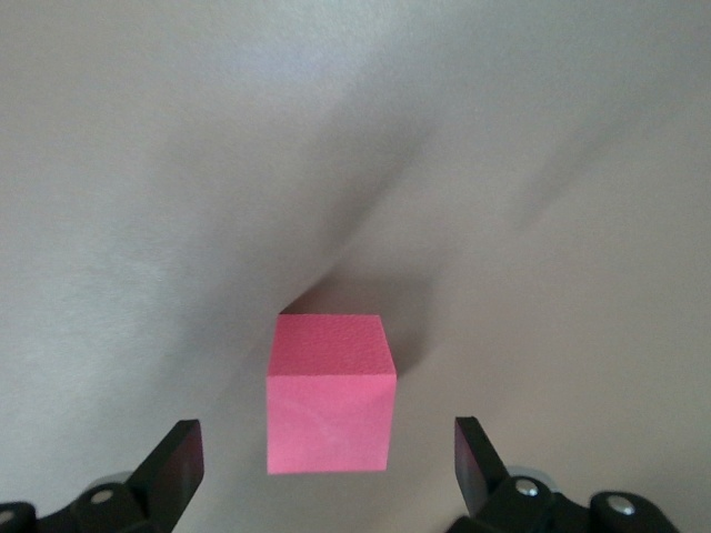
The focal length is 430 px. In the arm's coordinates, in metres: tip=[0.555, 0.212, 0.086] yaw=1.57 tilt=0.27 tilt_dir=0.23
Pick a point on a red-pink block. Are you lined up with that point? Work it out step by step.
Red-pink block: at (331, 380)
Spot straight below the gripper: (329, 377)
Gap right in the image ~ 0.001 m
Gap up in the image ~ 0.001 m
Image right, in the arm's axes = (cos(yaw), sin(yaw)) = (cos(1.57), sin(1.57)) = (0.001, 1.000)
Image up, in the arm's axes = (-sin(yaw), cos(yaw)) = (-1.000, 0.001)
Move = gap right * image right + gap up * image up = 0.001 * (0.001, 1.000) + 0.001 * (-1.000, 0.001) = (-0.001, 0.001) m
Target = tip + move = (0.555, 0.212) + (-0.001, 0.001) = (0.554, 0.213) m
Distance to move = sqrt((-0.001)**2 + 0.001**2) = 0.001 m
Lined up (within 0.02 m)? 0.001 < 0.02, so yes
